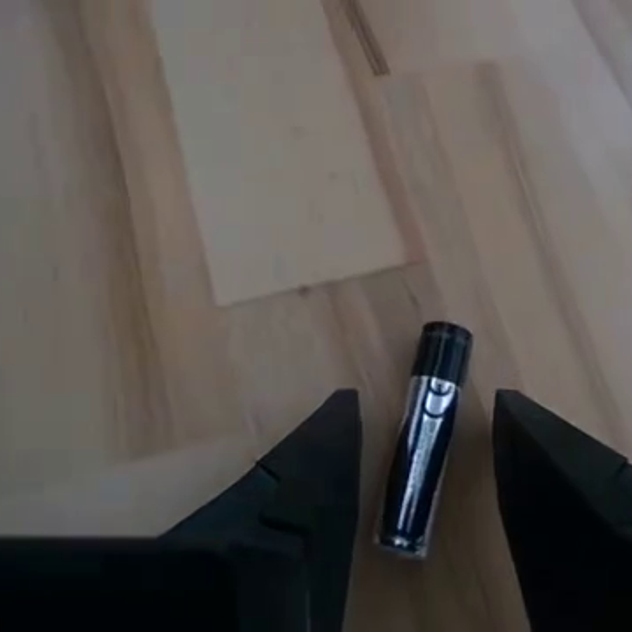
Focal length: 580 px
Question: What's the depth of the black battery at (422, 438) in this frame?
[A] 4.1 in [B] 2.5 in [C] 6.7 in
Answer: [A]

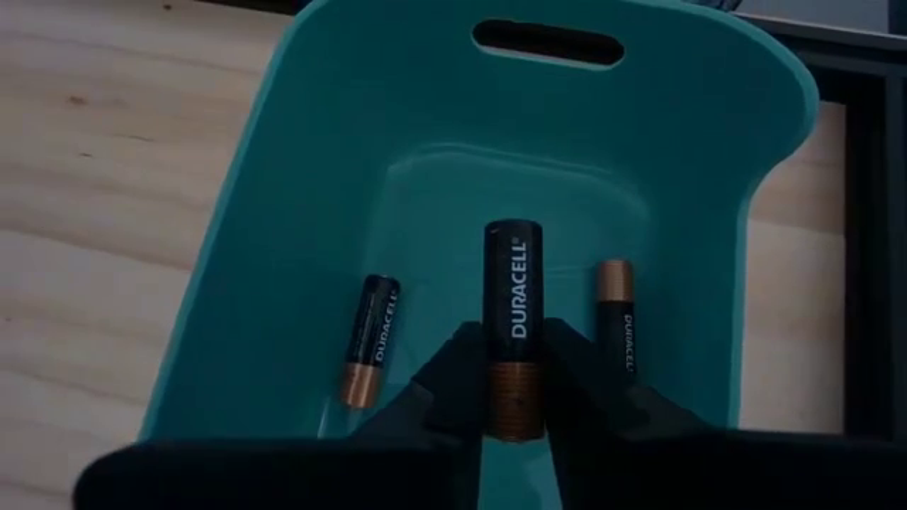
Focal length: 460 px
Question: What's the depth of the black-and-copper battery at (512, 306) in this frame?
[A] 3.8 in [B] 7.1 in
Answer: [A]

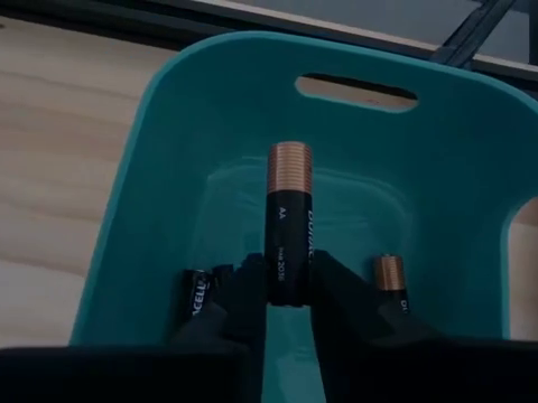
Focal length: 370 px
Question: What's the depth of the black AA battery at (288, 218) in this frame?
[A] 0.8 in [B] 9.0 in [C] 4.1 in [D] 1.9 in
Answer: [C]

